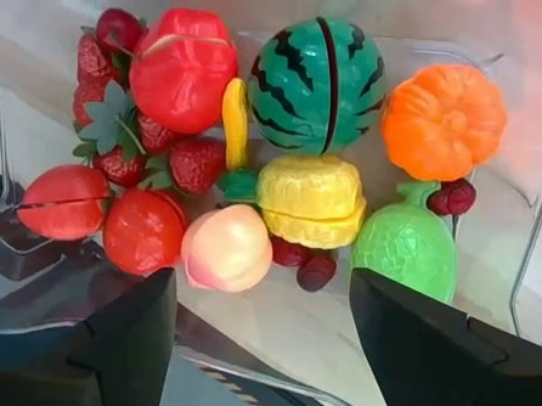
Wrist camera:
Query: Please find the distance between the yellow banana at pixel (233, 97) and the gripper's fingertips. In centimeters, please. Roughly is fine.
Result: That's about 11 centimeters.
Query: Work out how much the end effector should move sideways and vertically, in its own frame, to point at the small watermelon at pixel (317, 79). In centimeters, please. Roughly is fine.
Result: Go 2 centimeters right and 5 centimeters up.
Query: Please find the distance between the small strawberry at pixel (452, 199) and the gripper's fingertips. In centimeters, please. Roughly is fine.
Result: That's about 13 centimeters.
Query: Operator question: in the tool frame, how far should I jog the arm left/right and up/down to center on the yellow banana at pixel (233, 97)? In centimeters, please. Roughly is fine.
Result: It's 1 centimeter left and 4 centimeters up in the gripper's frame.
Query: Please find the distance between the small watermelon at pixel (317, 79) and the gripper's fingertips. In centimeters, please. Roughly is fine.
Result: That's about 9 centimeters.
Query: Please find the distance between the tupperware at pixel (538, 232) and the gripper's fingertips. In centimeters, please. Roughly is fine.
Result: That's about 17 centimeters.
